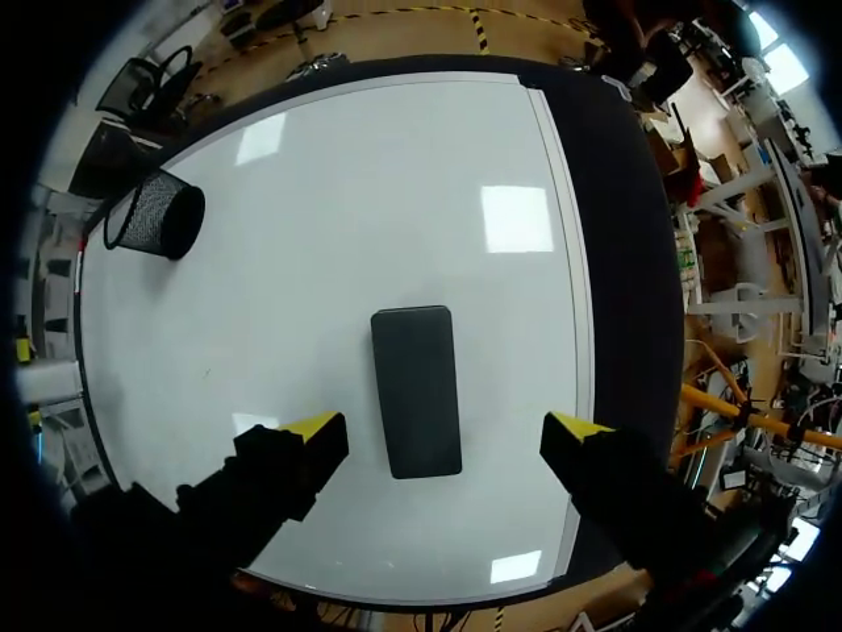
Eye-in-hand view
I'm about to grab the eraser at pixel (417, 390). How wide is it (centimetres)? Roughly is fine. About 5 centimeters.
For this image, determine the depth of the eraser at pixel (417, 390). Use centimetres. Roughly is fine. About 16 centimeters.
